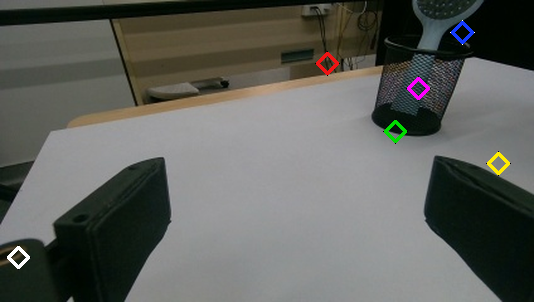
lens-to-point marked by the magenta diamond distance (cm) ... 29.8
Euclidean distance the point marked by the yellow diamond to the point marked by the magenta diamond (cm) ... 10.8
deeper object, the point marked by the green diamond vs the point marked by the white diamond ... point marked by the green diamond
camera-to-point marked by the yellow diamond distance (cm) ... 27.3
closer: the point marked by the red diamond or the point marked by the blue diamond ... point marked by the blue diamond
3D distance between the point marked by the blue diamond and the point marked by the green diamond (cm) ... 112.2
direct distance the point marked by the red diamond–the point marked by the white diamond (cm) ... 175.3
